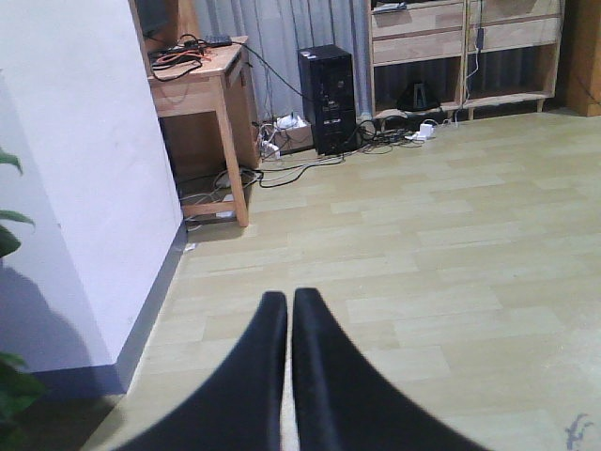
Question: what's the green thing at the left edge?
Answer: a leafy plant

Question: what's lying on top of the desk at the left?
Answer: dark cables

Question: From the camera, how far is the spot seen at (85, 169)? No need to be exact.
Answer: Around 1.3 meters

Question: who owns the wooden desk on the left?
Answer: can't tell from the photo

